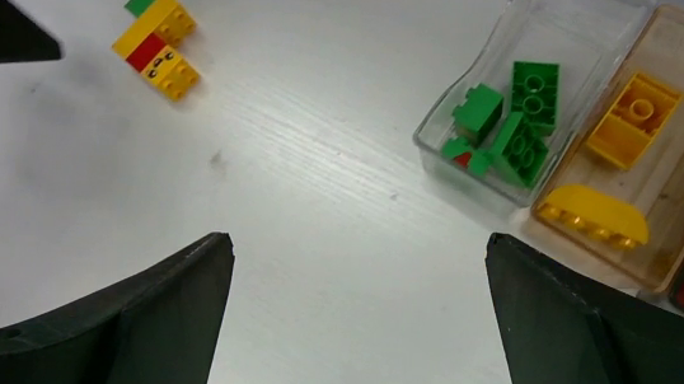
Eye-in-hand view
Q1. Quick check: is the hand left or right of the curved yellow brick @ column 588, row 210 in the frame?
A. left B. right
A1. A.

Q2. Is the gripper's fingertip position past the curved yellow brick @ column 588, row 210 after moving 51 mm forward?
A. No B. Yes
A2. A.

